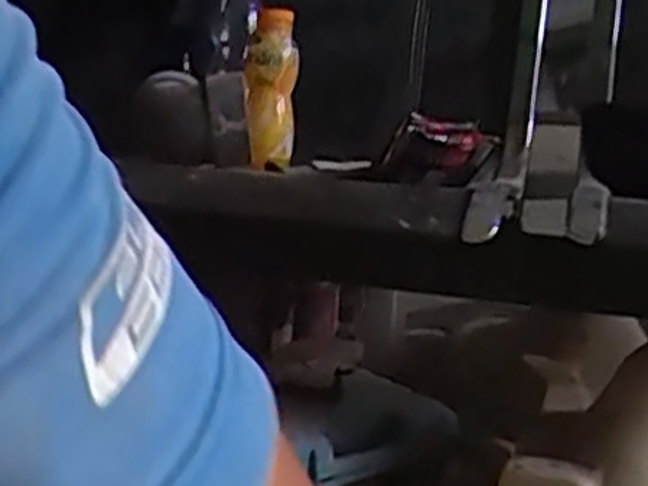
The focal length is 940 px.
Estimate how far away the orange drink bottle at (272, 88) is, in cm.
108.3
